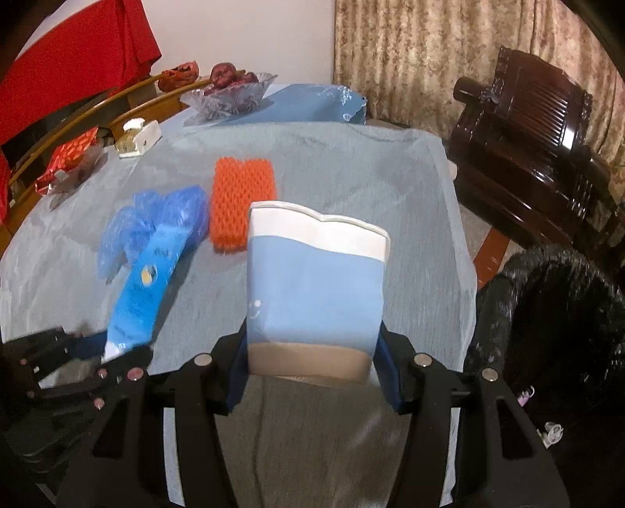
Q1. Could you check which is nearer to the camera, the squashed blue-and-white paper cup or the crumpled blue plastic bag? Return JSON.
A1. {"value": "squashed blue-and-white paper cup"}

Q2. Would you say the grey cloth or the small box is farther from the camera? Return JSON.
A2. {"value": "small box"}

Q3. For a 120 millimeters opening, is the squashed blue-and-white paper cup narrow enough? Return JSON.
A3. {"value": true}

